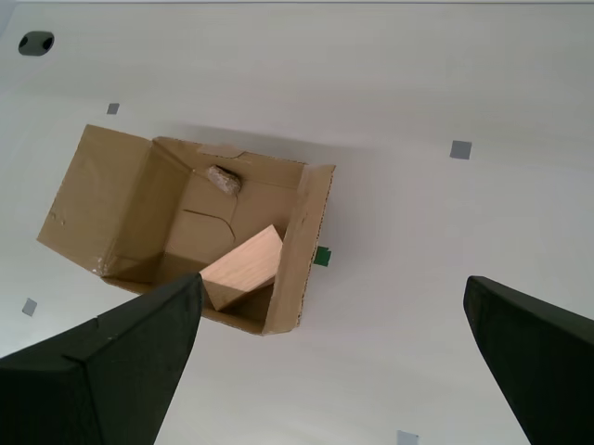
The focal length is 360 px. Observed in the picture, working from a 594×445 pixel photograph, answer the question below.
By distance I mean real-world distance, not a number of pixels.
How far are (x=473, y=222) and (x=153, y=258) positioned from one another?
0.45 m

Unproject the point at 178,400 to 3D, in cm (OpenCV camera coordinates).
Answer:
(-17.1, 24.3, 51.2)

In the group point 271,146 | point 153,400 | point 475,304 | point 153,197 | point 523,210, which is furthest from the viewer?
point 271,146

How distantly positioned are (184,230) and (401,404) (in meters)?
0.39

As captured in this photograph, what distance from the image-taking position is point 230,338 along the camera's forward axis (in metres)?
0.51

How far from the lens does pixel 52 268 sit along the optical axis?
0.62 meters

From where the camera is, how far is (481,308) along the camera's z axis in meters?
0.10

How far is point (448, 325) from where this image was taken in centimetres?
44.9

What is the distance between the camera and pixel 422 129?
51.6 cm

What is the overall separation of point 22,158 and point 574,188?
3.037ft

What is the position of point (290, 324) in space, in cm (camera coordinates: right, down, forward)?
(-0.9, 8.9, 33.2)

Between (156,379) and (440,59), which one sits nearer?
(156,379)

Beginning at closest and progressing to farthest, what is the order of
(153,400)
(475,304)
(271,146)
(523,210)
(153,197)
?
(153,400) → (475,304) → (523,210) → (153,197) → (271,146)

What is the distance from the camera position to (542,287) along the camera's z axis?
437 mm

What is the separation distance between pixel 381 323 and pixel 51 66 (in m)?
0.82

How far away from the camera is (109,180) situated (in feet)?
1.51

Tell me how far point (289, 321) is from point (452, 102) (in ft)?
1.29

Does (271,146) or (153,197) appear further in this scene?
(271,146)

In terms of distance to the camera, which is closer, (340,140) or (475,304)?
(475,304)

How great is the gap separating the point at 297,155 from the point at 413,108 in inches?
7.24

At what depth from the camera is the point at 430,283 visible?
0.47 metres

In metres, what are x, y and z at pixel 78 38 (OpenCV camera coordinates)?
(-0.459, -0.395, 0.746)

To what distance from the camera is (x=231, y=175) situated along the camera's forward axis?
1.774 ft
